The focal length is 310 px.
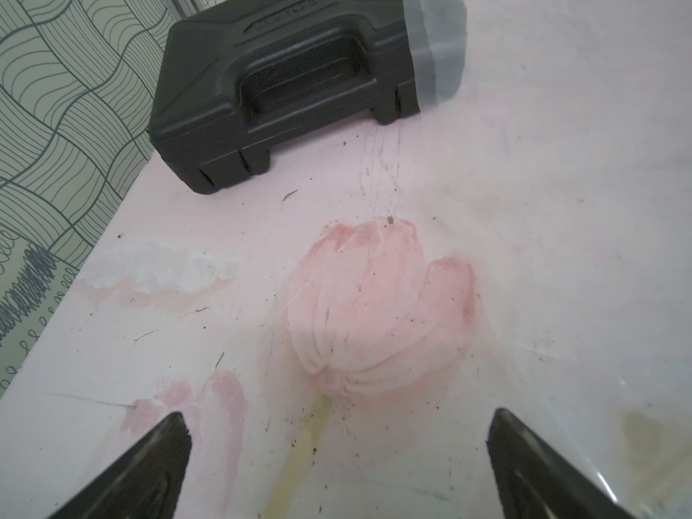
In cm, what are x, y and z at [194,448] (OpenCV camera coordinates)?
(-7.9, 9.2, 15.8)

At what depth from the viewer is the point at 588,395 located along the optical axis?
5.18 inches

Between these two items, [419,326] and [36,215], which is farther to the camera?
[36,215]

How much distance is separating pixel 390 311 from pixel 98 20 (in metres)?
0.409

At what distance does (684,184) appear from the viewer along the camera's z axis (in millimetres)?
167

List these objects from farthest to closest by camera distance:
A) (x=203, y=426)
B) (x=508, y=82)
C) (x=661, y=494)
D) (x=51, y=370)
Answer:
1. (x=508, y=82)
2. (x=51, y=370)
3. (x=203, y=426)
4. (x=661, y=494)

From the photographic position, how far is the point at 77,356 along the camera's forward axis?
206 millimetres

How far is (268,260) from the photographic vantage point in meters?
0.209

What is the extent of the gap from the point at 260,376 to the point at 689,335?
0.652 ft

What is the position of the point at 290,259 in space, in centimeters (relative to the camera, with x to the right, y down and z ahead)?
(-3.8, 0.0, 20.5)

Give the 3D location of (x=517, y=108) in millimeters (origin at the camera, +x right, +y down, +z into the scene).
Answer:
(125, -103, 225)

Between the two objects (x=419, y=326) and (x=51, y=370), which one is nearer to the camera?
(x=419, y=326)

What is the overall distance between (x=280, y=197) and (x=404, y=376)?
0.501 ft

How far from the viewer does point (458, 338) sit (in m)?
0.155

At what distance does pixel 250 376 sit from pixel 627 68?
1.046 feet

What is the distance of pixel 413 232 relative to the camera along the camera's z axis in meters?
0.193

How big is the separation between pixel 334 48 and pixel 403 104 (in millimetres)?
64

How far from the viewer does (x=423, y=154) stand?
0.224m

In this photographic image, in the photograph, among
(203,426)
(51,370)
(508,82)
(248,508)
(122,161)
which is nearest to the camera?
(248,508)

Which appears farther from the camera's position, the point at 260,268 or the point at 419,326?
the point at 260,268

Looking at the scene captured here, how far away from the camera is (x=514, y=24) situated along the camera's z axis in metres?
0.279

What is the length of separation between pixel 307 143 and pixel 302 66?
54 millimetres

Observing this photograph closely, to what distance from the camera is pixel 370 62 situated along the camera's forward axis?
8.25 inches
